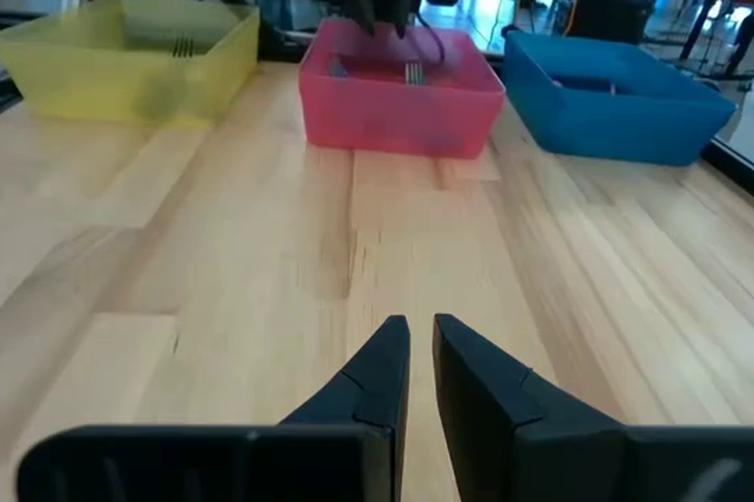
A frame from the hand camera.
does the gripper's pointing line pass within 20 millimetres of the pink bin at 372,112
no
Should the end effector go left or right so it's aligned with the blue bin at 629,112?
right
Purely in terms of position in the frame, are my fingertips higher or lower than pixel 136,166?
lower
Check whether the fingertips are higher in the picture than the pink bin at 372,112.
no
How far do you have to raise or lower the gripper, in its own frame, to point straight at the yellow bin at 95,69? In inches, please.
up by 2.7 inches
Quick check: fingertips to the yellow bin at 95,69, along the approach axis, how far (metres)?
~0.330 metres
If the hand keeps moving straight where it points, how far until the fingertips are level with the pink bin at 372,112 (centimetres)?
~32.3 centimetres
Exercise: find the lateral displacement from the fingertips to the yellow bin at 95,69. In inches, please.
left by 10.4 inches
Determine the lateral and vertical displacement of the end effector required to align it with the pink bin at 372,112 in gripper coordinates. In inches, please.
left by 0.8 inches and up by 1.3 inches
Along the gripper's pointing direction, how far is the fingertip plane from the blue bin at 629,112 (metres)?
~0.358 metres
